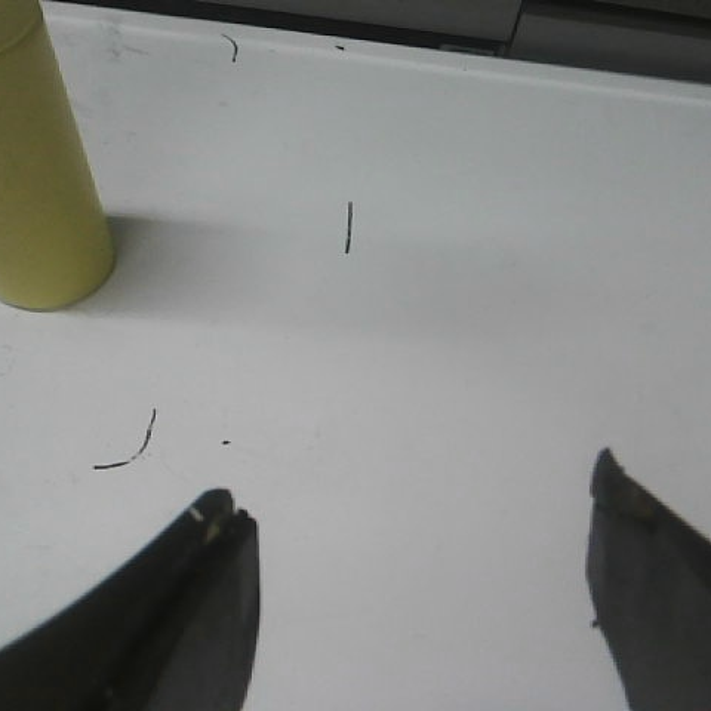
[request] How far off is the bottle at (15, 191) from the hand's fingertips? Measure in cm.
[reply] 25.6
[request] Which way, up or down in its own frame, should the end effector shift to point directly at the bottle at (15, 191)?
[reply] up
